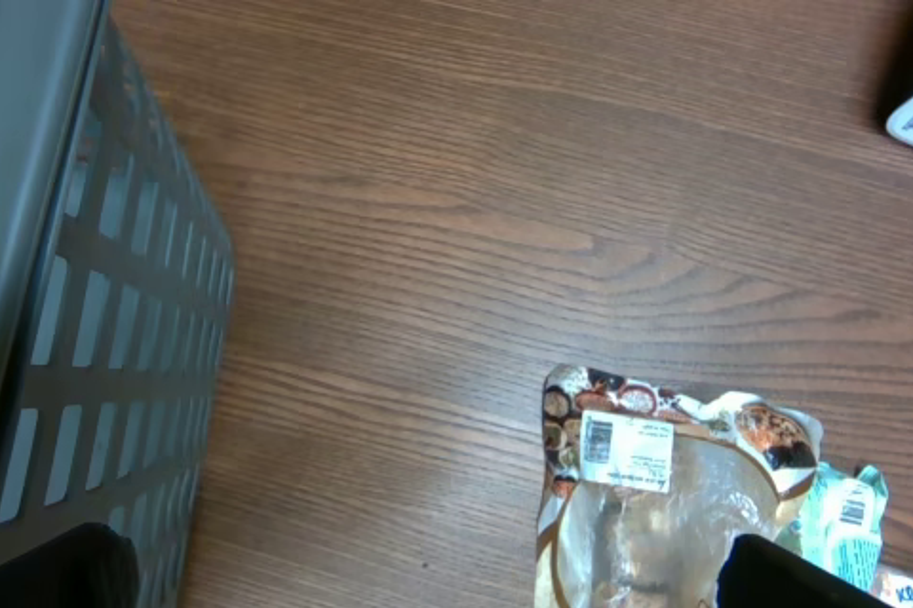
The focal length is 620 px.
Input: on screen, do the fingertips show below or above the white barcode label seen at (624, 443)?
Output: below
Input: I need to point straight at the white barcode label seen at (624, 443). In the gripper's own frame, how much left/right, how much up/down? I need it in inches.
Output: 4.4in right; 5.0in down
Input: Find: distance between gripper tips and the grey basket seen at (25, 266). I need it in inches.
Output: about 3.3in
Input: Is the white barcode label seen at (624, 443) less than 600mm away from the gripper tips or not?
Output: yes
